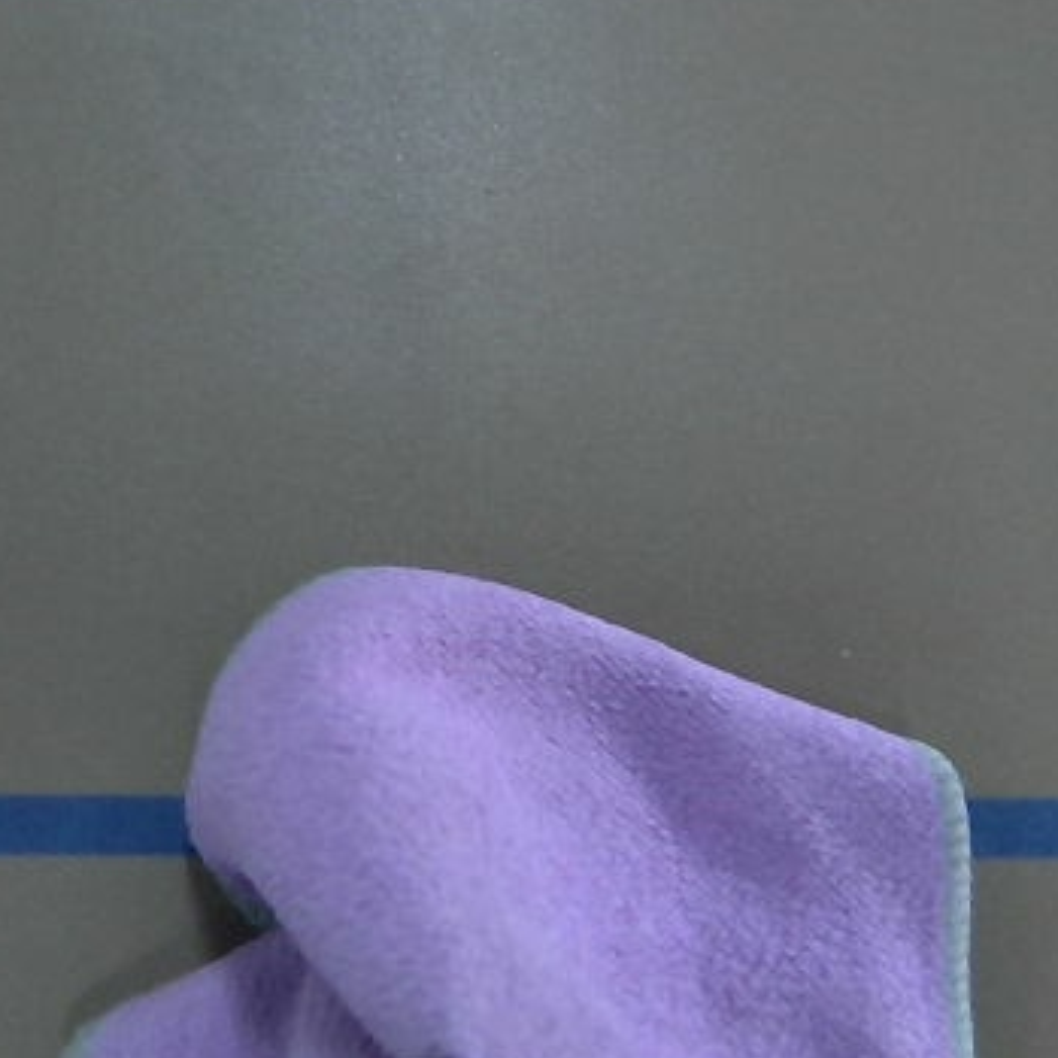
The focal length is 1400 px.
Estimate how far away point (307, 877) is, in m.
0.197
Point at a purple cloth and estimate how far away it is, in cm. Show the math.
Pixel: (535, 838)
Edge pixels: (198, 844), (965, 844)
Apparent size = 965 - 198 = 767 px
True size ≈ 12.7 cm
Depth = focal length · true size / apparent size = 1400 · 12.7 / 767 = 23.2 cm
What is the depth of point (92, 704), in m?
0.250
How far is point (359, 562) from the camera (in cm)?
25.7
